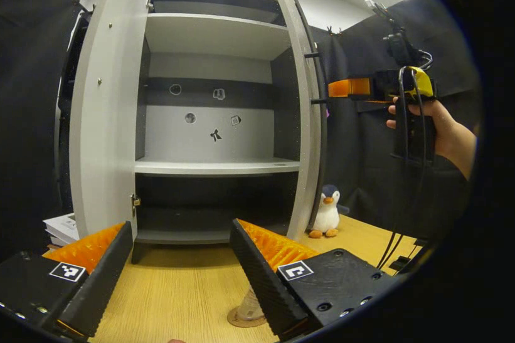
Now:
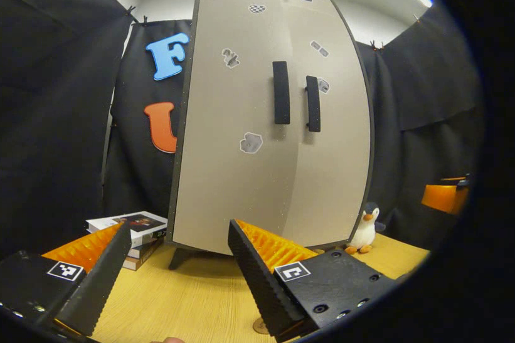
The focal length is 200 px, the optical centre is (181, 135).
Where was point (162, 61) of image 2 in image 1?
hidden
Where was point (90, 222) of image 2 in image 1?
[46, 222]
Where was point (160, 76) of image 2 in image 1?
hidden
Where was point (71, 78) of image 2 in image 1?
[17, 75]
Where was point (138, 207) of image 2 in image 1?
hidden
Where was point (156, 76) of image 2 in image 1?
hidden
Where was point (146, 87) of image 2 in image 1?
hidden
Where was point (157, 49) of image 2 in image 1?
hidden
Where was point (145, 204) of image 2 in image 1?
hidden
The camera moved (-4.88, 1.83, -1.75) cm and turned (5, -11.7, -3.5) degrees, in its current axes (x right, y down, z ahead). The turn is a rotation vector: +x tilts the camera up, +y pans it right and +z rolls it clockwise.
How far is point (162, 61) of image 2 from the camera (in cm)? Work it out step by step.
Match in image 1: hidden, so can't triangulate
Depth ≈ 105.3 cm
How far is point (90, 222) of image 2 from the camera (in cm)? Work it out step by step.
Match in image 1: (46, 222)
Lens distortion: too large to triangulate
Depth ≈ 50.0 cm
